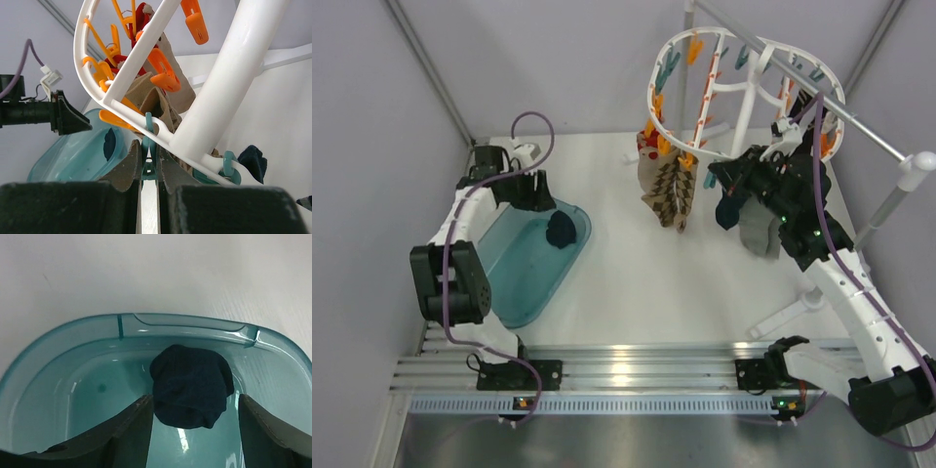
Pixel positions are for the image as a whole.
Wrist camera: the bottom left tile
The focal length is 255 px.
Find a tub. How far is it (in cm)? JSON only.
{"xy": [287, 352], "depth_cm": 20.4}
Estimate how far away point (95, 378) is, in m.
0.242
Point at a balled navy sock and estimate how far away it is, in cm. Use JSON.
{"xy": [191, 385], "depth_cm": 22.5}
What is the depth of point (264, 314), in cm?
28.6
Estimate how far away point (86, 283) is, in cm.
23.3
